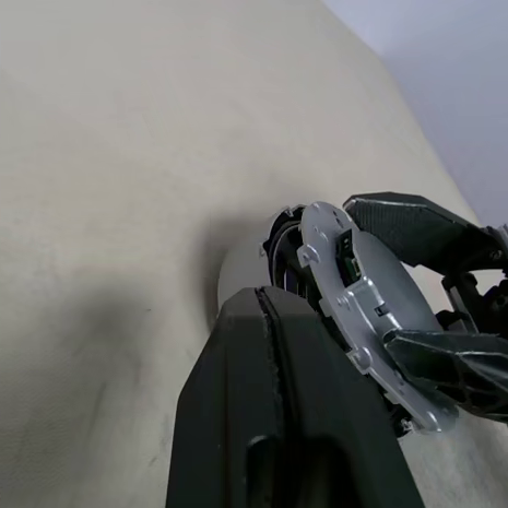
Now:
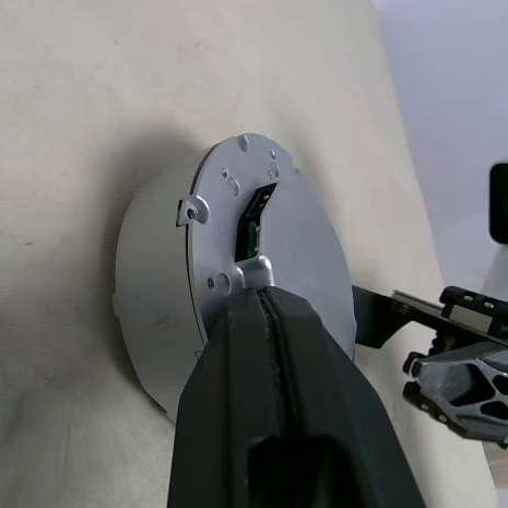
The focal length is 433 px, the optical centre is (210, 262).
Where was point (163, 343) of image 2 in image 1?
hidden
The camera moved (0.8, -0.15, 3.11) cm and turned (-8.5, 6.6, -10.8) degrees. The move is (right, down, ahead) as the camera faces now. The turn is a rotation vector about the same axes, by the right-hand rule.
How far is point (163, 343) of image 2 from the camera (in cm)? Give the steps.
Match in image 1: hidden, so can't triangulate
Depth by eye ≈ 10.1 cm
